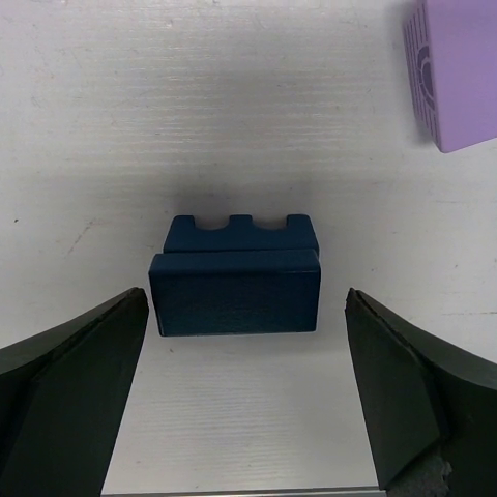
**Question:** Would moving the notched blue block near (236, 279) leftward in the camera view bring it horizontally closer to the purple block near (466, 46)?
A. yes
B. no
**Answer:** B

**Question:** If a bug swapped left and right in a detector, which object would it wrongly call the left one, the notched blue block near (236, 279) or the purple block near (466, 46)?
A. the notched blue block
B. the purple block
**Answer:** B

